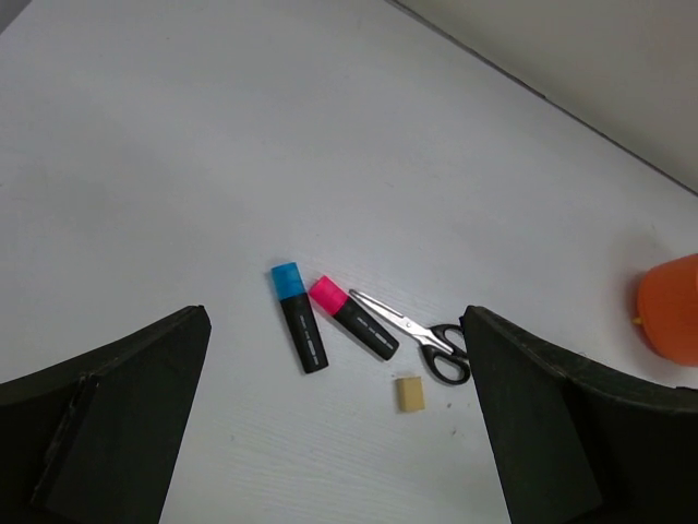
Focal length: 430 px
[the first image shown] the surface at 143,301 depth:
36 centimetres.
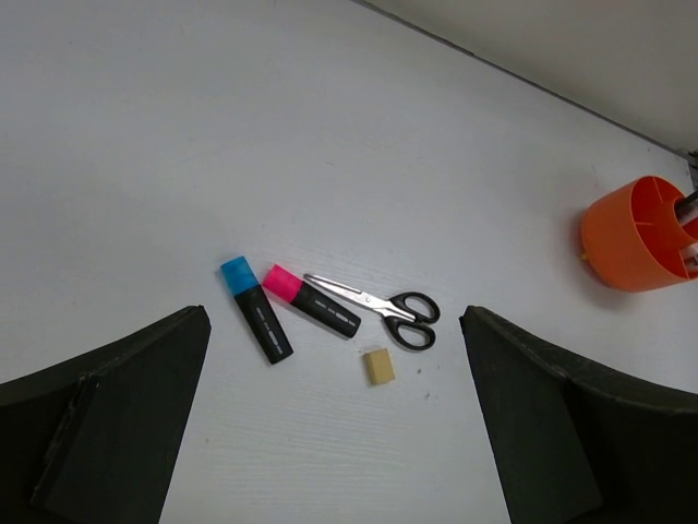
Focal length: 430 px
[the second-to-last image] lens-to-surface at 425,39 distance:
59 centimetres.
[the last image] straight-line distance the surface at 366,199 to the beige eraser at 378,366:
19 centimetres.
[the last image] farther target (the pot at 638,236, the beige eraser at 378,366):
The pot.
